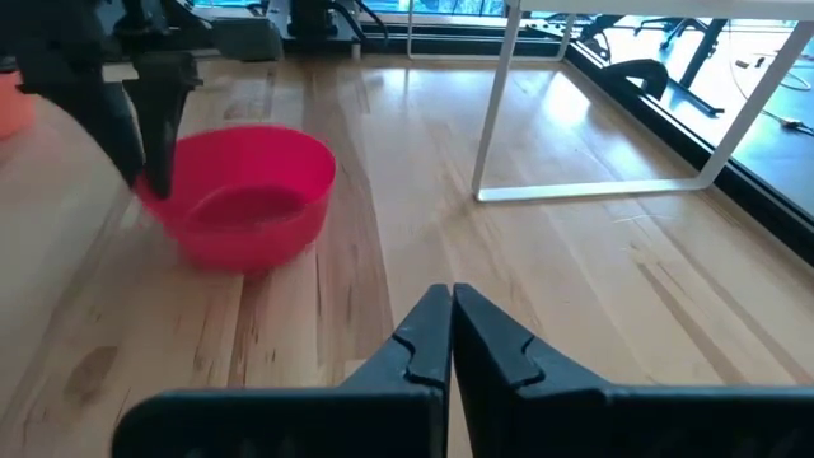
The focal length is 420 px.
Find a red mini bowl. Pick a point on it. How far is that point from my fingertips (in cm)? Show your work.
Where the fingertips would meet: at (455, 304), depth ≈ 10.9 cm
Red mini bowl: at (242, 214), depth ≈ 29.8 cm
Forward = object depth − fingertip depth = 29.8 − 10.9 = 18.9 cm
Right of the fingertips ≈ -13.4 cm
Down from the fingertips ≈ -3.2 cm
Distance = √(forward² + right² + down²) = √(18.9² + (-13.4)² + (-3.2)²) = 23.4 cm
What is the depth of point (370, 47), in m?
0.549
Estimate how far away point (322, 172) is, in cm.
28.9
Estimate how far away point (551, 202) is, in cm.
34.3
